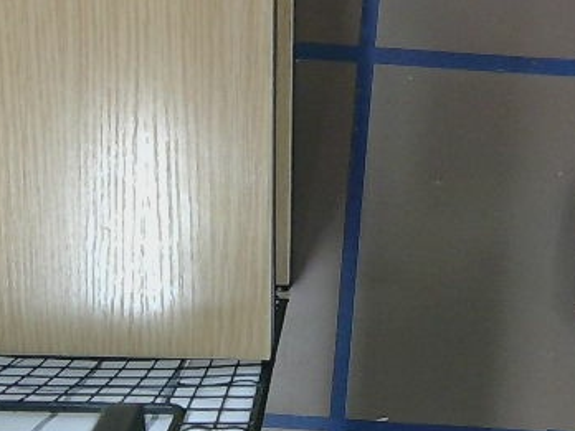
measured depth of the point at (x=384, y=375) (inches) = 19.0
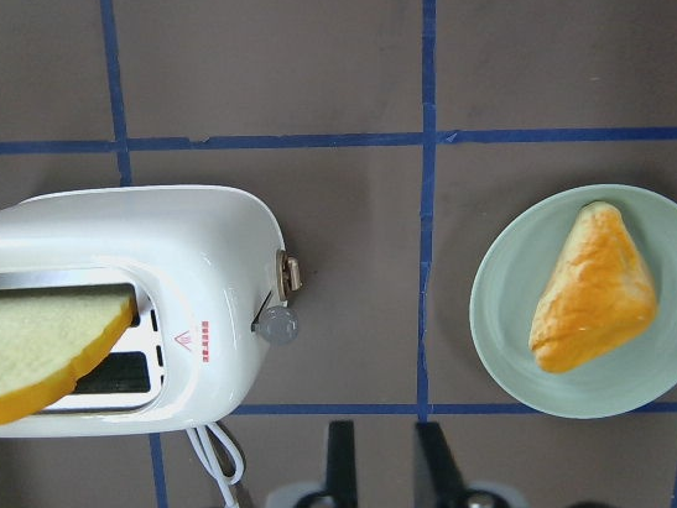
measured depth of the point at (x=526, y=492) (inches) = 21.0
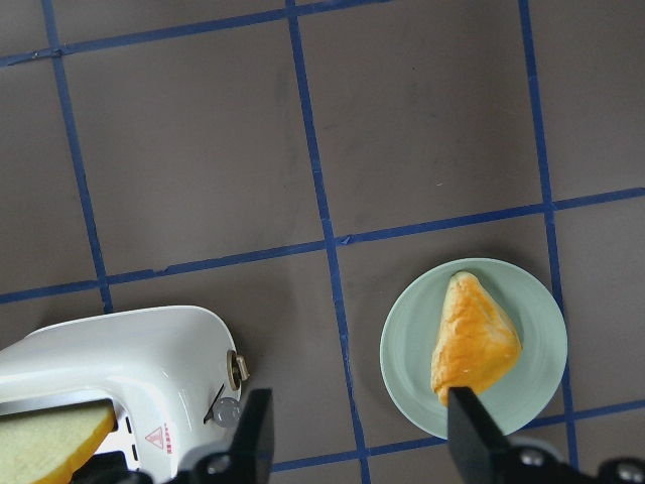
measured depth of the point at (x=516, y=348) (inches) = 18.7
